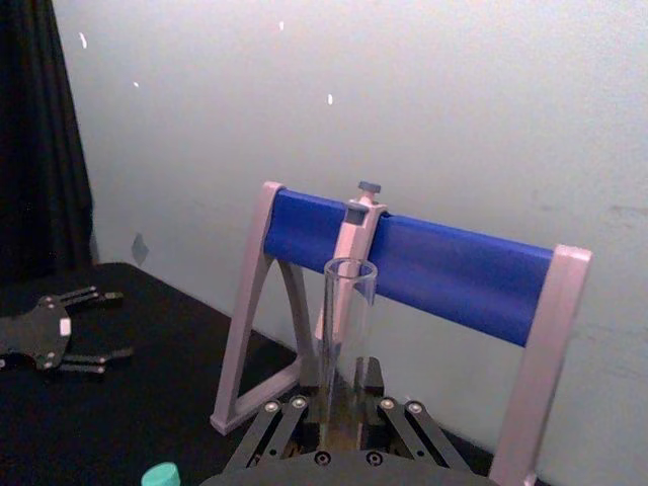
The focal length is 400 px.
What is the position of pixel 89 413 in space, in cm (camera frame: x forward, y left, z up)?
(46.0, 27.0, -19.9)

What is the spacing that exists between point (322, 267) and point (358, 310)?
0.247 metres

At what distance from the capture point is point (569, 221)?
1.142 feet

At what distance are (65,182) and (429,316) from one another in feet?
2.775

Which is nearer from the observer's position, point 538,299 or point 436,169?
point 538,299

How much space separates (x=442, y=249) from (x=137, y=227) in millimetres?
710

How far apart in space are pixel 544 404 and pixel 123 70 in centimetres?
80.7

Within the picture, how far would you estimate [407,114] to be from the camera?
41.6cm

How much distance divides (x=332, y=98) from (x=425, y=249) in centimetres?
24.3

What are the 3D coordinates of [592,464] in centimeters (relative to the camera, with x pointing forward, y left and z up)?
(37.9, -26.0, -21.2)

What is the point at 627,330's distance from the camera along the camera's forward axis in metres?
0.339

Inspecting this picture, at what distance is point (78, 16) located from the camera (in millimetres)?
768

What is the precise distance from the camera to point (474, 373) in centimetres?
43.7

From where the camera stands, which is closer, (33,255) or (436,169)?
(436,169)

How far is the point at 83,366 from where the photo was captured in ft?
1.196

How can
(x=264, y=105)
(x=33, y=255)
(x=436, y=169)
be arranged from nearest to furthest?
(x=436, y=169)
(x=264, y=105)
(x=33, y=255)

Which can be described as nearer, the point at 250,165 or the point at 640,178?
the point at 640,178

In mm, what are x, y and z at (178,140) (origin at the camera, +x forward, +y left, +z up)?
(671, 241, 174)

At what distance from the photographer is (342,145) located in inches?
18.66

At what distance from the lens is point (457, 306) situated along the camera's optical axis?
0.296 meters

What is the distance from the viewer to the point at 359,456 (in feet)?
0.330

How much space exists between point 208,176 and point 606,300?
55.1 cm

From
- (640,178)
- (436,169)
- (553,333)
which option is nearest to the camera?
(553,333)
